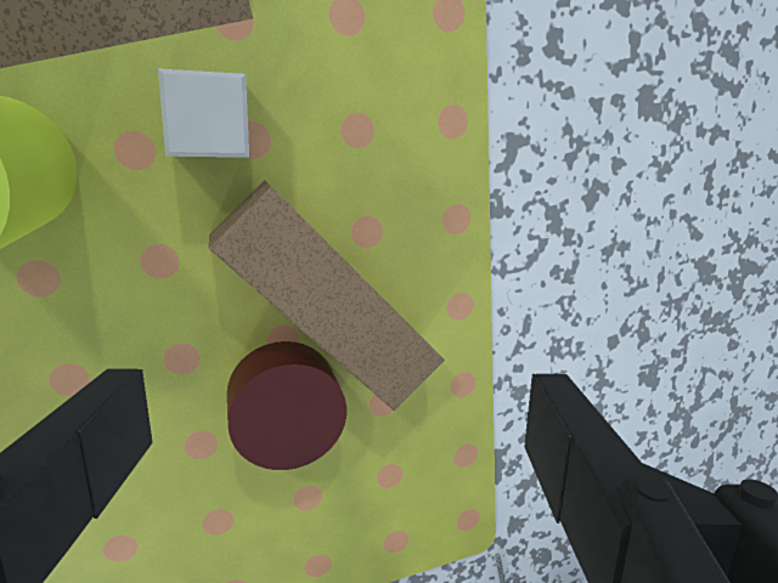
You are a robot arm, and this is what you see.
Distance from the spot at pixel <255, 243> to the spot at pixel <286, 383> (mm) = 55
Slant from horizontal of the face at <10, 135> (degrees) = 90
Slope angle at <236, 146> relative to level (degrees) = 1
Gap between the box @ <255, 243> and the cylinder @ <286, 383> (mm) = 7
